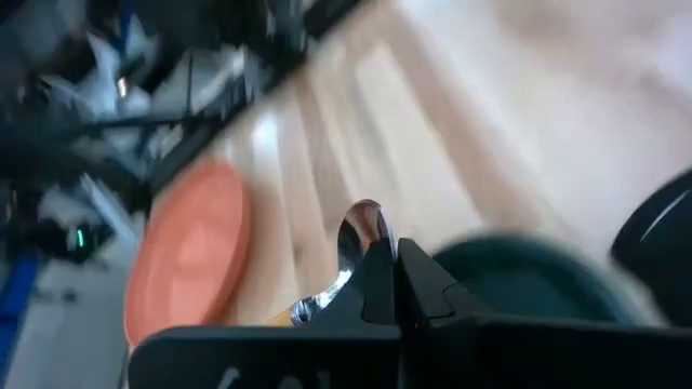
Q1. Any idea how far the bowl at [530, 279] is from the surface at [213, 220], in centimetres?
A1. 39.1 cm or so.

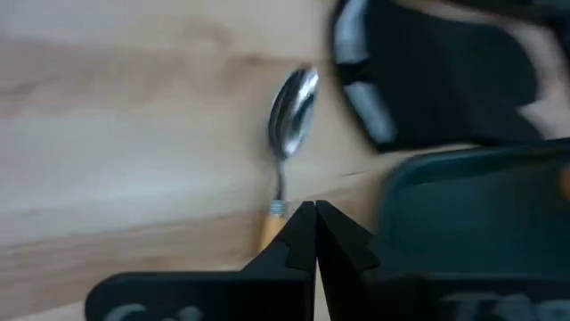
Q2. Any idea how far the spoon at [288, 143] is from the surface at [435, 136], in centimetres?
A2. 13.3 cm or so.

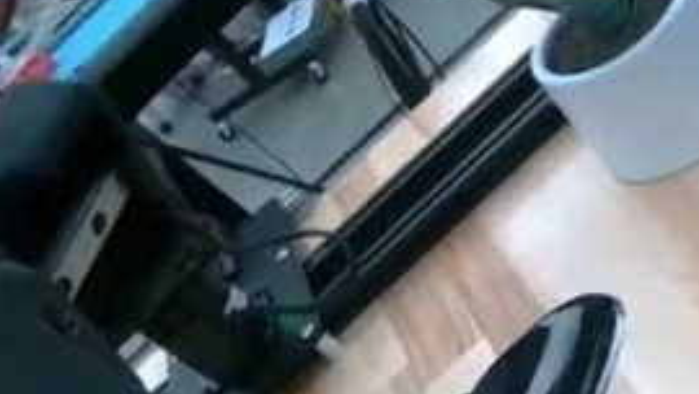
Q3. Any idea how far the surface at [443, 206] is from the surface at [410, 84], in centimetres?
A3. 97.8 cm or so.

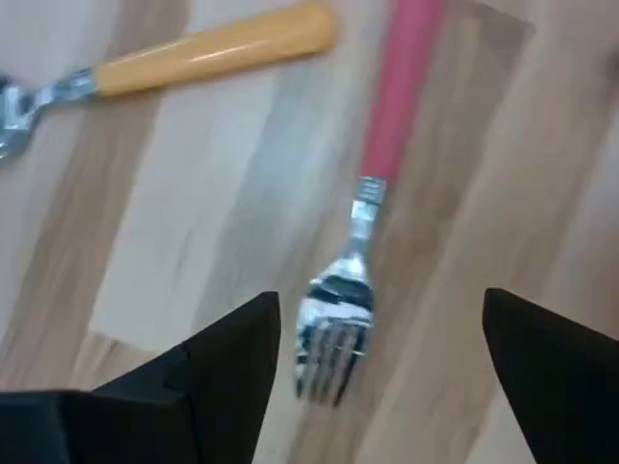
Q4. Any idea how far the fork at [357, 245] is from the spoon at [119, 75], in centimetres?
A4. 11.4 cm or so.

